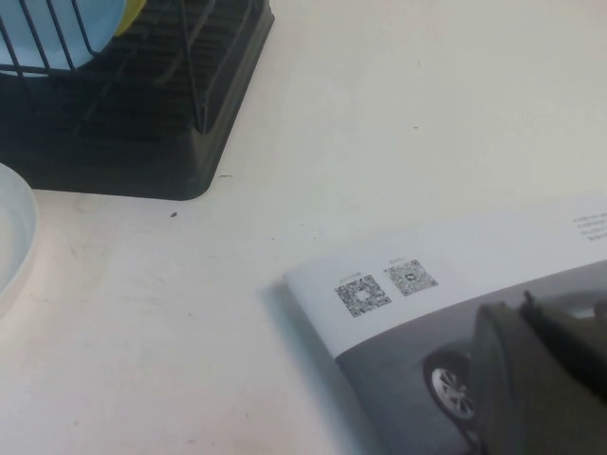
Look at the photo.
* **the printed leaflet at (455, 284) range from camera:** 27.6 cm
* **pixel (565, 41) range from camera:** 53.4 cm
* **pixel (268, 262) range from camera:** 31.4 cm
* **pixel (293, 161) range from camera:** 38.8 cm
